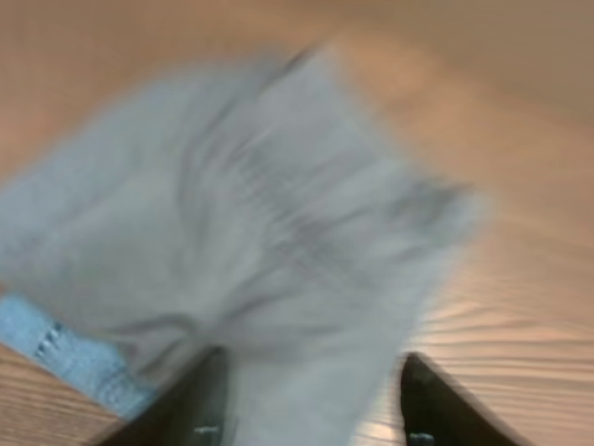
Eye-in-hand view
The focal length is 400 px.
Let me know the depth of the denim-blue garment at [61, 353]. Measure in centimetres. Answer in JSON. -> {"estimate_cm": 26.4}
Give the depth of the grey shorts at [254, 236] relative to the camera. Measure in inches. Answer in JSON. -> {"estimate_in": 10.6}
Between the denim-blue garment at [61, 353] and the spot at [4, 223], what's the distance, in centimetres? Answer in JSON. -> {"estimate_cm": 9.1}
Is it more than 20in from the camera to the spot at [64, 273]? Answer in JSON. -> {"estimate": false}
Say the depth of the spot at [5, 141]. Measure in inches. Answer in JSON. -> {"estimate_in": 13.1}
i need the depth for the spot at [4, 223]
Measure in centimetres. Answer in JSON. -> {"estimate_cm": 22.9}
